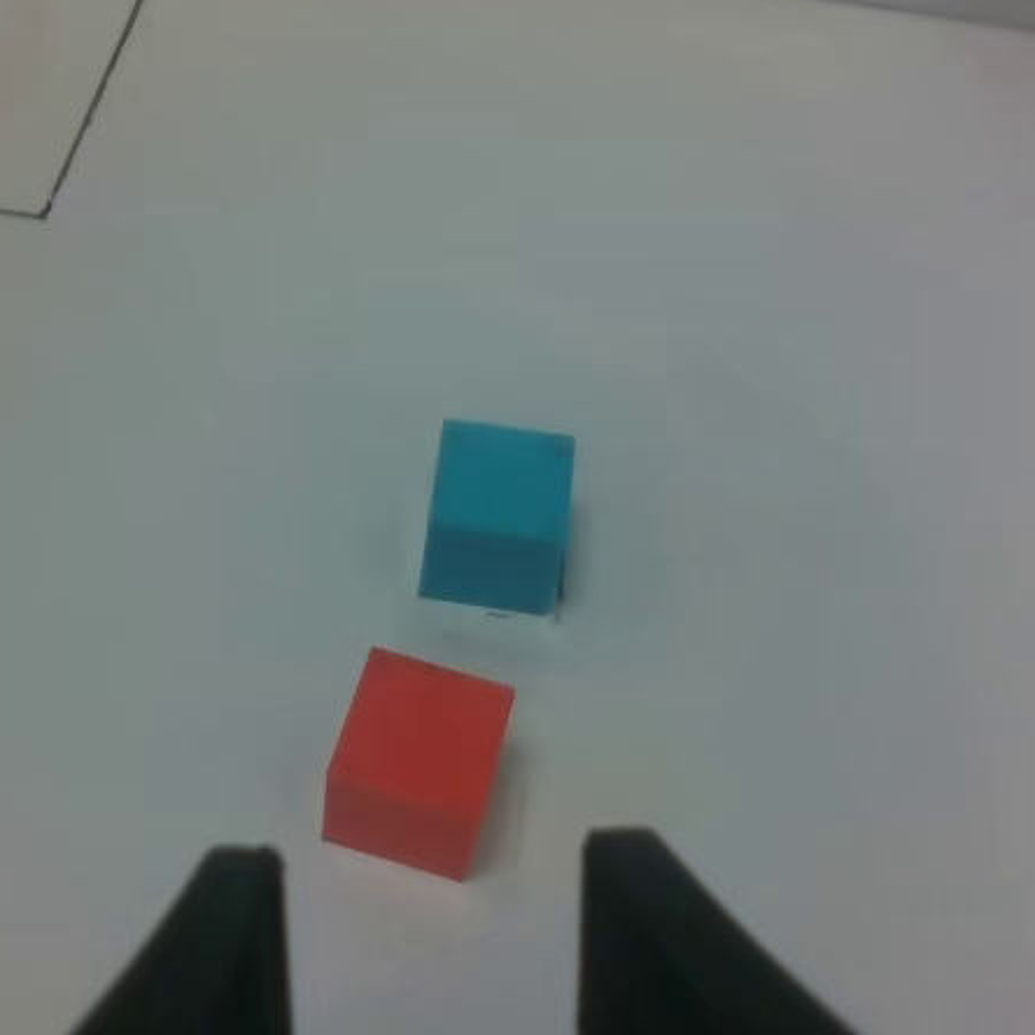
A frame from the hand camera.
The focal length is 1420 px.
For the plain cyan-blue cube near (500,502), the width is 4.0 cm.
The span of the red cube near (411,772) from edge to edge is 4.1 cm.
